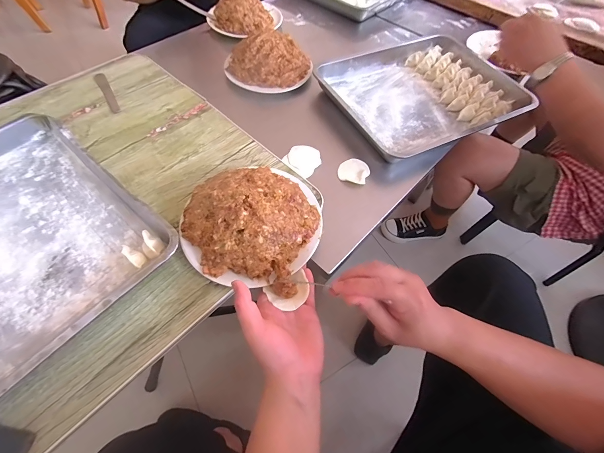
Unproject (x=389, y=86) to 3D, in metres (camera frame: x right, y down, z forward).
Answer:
(0.229, -0.366, 0.748)

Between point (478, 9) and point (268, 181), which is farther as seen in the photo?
point (478, 9)

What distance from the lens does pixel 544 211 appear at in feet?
2.53

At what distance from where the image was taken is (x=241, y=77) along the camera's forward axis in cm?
70.8

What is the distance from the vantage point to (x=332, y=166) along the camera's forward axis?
26.78 inches

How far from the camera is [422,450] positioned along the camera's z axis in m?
0.47

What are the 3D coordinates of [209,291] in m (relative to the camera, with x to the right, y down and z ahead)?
(-0.136, 0.096, 0.419)

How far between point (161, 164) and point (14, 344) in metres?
0.34

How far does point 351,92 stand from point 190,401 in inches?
38.75

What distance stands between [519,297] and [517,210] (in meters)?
0.39

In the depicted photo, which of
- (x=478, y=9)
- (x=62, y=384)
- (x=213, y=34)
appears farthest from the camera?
(x=478, y=9)

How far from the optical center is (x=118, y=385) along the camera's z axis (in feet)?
1.20

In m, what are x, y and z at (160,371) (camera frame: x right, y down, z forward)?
(-0.429, 0.437, 0.865)

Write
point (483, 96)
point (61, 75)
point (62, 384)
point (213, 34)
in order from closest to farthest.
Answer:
1. point (62, 384)
2. point (483, 96)
3. point (213, 34)
4. point (61, 75)

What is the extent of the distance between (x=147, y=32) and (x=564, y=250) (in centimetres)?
170.4

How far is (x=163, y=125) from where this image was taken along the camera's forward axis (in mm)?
593

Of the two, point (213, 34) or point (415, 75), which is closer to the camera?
point (415, 75)

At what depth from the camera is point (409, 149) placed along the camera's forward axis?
625 mm

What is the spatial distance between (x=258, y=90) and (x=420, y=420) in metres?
0.76

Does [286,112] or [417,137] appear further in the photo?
[286,112]

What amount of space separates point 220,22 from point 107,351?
2.901 feet

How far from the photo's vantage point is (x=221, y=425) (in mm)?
711

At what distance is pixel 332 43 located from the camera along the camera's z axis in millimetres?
952
